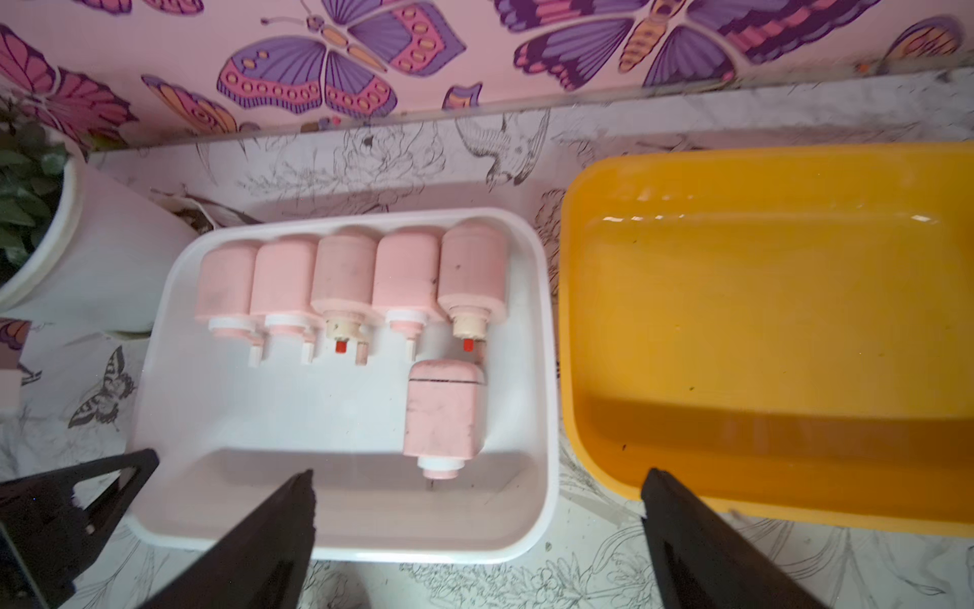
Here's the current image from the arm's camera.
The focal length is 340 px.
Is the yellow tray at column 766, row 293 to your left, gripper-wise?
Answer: no
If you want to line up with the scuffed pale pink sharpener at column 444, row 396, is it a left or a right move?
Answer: left
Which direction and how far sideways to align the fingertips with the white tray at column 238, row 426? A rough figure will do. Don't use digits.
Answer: left by twenty-five centimetres
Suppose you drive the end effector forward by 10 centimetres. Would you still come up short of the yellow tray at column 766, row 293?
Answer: yes
